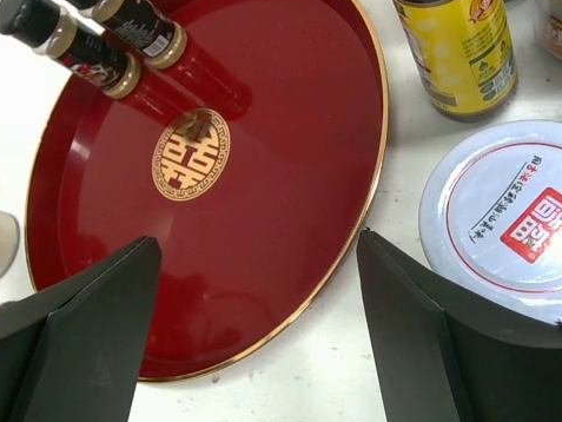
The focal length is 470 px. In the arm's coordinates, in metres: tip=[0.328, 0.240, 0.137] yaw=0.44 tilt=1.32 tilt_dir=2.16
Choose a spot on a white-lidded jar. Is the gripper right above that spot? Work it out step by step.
White-lidded jar: pixel (534, 206)
Where the gripper would land: (372, 296)
Gap right in the picture ≈ 0.079 m
Gap up in the picture ≈ 0.004 m
Picture right, in the arm's axes = (cos(yaw), sin(yaw)) = (cos(0.44), sin(0.44)) = (0.905, 0.426)
Picture up, in the arm's axes = (-sin(yaw), cos(yaw)) = (-0.426, 0.905)
Move = gap right * picture right + gap up * picture up = 0.079 * (0.905, 0.426) + 0.004 * (-0.426, 0.905) = (0.070, 0.037) m
New position = tip + move = (0.328, 0.240) + (0.070, 0.037) = (0.398, 0.277) m
Length of the move = sqrt(0.070^2 + 0.037^2) = 0.079 m
Lined up (within 0.02 m)? 0.079 >= 0.02, so no
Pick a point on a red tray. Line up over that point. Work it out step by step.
Red tray: pixel (253, 245)
Where the gripper would land: (372, 296)
Gap right in the picture ≈ -0.070 m
Gap up in the picture ≈ 0.036 m
Picture right, in the arm's axes = (cos(yaw), sin(yaw)) = (cos(0.44), sin(0.44)) = (0.905, 0.426)
Picture up, in the arm's axes = (-sin(yaw), cos(yaw)) = (-0.426, 0.905)
Move = gap right * picture right + gap up * picture up = -0.070 * (0.905, 0.426) + 0.036 * (-0.426, 0.905) = (-0.079, 0.003) m
New position = tip + move = (0.328, 0.240) + (-0.079, 0.003) = (0.249, 0.243) m
Length of the move = sqrt((-0.079)^2 + 0.003^2) = 0.079 m
Already lined up (within 0.02 m)? 0.079 >= 0.02, so no
